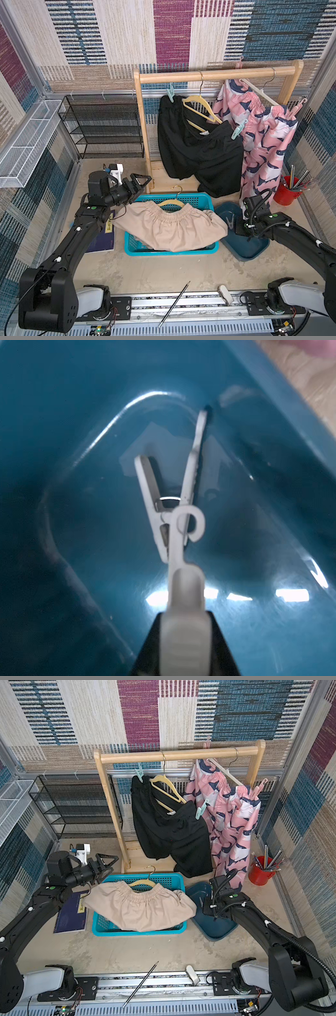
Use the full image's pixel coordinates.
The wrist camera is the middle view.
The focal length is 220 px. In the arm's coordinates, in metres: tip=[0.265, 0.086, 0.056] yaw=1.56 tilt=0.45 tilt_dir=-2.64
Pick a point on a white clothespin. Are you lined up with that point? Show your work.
White clothespin: at (184, 580)
Spot straight below the gripper: (186, 628)
Gap right in the picture ~ 0.002 m
Gap up in the picture ~ 0.024 m
Picture right, in the arm's axes = (cos(yaw), sin(yaw)) = (cos(1.56), sin(1.56)) = (0.011, 1.000)
Picture up, in the arm's axes = (-sin(yaw), cos(yaw)) = (-1.000, 0.011)
Move = gap right * picture right + gap up * picture up = 0.002 * (0.011, 1.000) + 0.024 * (-1.000, 0.011) = (-0.024, 0.002) m
Goal = tip + move = (0.265, 0.086) + (-0.024, 0.002) = (0.241, 0.088) m
Length of the move = sqrt((-0.024)**2 + 0.002**2) = 0.024 m
Lined up (within 0.02 m)? 0.024 >= 0.02, so no
